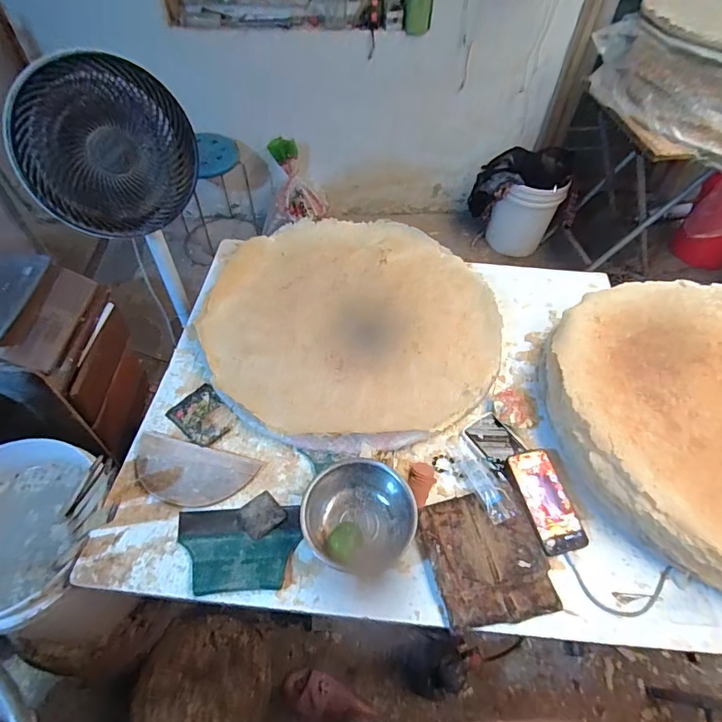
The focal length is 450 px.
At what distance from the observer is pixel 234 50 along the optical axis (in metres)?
1.78

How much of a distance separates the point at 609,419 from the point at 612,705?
2.921 feet

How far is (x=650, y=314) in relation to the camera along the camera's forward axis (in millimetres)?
916

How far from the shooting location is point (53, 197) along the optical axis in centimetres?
74.4

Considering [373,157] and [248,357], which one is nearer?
[248,357]

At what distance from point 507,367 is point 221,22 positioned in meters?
1.75

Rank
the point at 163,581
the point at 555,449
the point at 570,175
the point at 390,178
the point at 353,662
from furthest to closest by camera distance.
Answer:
the point at 390,178 → the point at 570,175 → the point at 353,662 → the point at 555,449 → the point at 163,581

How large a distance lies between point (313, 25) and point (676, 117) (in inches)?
52.94

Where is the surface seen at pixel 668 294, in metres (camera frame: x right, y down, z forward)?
(0.650, -0.140, 0.953)

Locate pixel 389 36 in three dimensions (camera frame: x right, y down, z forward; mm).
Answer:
(111, -1263, 1760)

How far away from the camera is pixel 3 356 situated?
1036mm

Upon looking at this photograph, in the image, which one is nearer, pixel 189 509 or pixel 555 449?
pixel 189 509

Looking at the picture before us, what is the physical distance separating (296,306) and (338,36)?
4.648 feet

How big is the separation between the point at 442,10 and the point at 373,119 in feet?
1.50

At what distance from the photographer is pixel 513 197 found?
1.98 meters

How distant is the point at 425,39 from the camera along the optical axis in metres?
1.76

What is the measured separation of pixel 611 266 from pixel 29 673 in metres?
2.58

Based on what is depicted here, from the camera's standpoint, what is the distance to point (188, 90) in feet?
5.95

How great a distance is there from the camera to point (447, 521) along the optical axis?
27.50 inches

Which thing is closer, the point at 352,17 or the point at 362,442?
the point at 362,442

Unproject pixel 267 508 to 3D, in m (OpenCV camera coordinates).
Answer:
(-0.148, 0.234, 0.715)

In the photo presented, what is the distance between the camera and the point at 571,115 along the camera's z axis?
204.1 cm

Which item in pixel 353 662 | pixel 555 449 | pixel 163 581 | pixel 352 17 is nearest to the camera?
pixel 163 581
